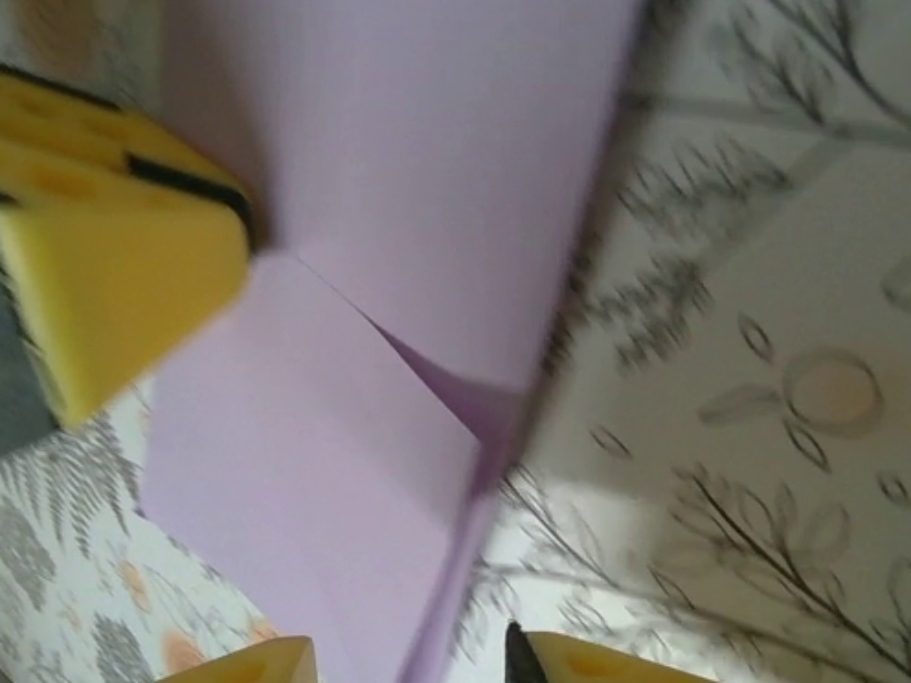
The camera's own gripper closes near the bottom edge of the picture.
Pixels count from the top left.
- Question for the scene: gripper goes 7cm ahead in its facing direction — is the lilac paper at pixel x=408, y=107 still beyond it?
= no
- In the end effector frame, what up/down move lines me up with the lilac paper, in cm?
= up: 6.5
